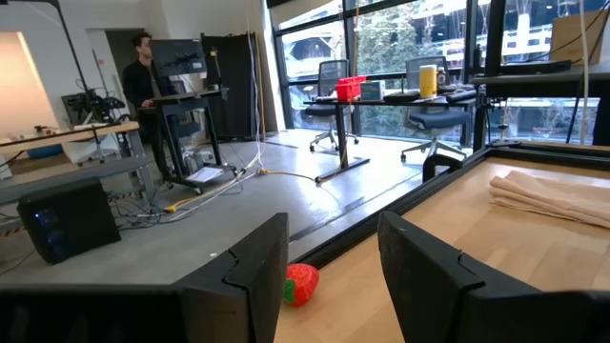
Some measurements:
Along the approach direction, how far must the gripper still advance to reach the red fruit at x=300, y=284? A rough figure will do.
17 cm.
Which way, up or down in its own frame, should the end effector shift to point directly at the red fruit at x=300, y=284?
Down.
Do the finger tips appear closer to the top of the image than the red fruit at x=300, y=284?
Yes.
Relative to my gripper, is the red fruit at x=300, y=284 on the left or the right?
Left.
